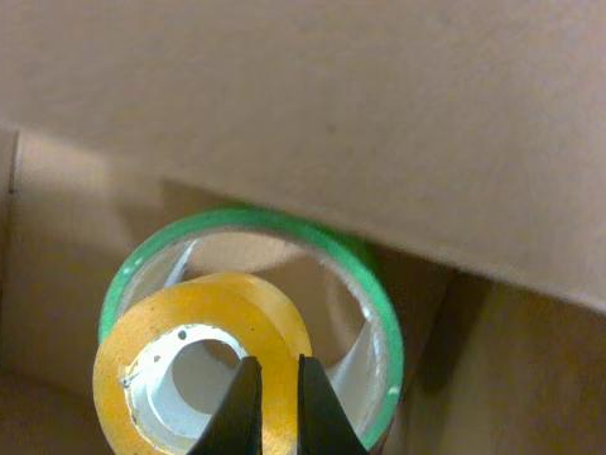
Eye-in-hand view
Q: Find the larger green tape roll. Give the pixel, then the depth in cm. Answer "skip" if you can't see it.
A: (380, 303), 10.8 centimetres
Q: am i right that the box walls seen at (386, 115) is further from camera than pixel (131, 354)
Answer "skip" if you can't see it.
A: No.
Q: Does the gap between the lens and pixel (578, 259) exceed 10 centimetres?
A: No.
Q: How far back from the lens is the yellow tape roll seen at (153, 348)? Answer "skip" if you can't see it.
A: 10.1 centimetres.
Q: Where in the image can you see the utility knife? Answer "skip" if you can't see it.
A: skip
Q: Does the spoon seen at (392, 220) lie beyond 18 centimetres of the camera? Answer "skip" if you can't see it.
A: skip
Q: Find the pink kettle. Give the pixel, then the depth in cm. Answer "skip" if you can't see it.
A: skip
